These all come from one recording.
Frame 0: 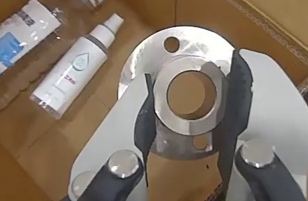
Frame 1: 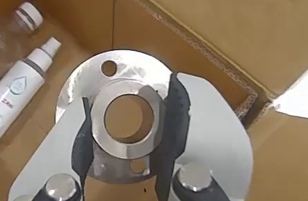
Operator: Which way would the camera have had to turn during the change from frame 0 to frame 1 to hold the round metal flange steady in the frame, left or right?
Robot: left
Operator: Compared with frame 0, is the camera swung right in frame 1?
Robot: yes
